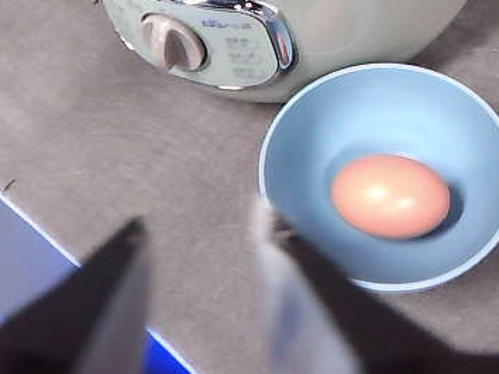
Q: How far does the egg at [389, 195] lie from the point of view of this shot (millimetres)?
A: 321 mm
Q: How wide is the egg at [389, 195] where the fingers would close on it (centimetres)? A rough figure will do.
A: 6 cm
